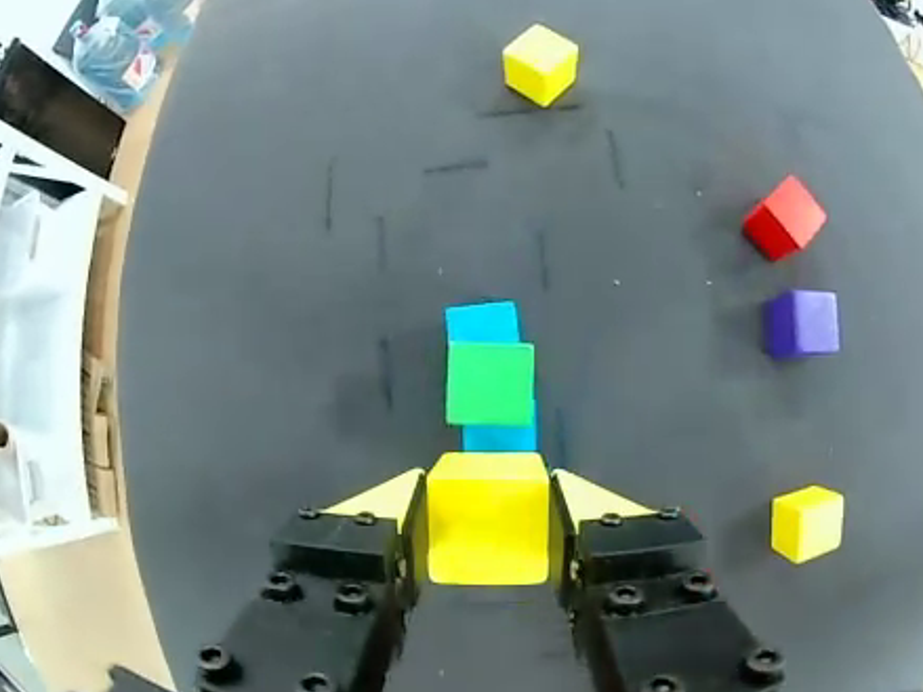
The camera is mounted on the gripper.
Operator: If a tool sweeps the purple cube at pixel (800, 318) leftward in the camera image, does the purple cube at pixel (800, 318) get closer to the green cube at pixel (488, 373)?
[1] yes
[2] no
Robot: 1
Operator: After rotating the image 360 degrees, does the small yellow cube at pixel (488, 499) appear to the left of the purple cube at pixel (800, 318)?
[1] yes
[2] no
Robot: 1
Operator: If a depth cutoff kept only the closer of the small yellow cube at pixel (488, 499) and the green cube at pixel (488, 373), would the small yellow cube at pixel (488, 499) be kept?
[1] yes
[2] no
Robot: 1
